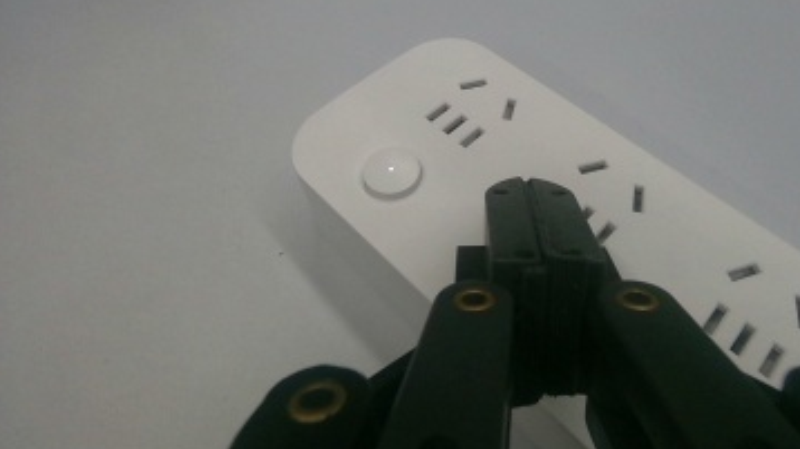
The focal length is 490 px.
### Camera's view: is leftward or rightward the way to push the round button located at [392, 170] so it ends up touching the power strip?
rightward

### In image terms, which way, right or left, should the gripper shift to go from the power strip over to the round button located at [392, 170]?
left

